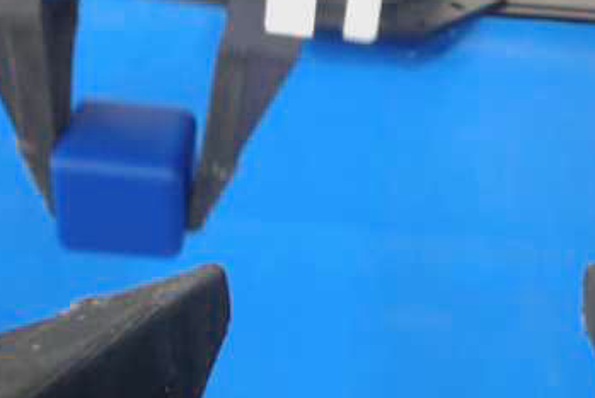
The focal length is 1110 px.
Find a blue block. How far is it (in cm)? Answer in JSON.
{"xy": [123, 158], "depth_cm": 31.4}
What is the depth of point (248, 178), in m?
0.611
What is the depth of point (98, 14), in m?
0.725
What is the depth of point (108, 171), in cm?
31.3
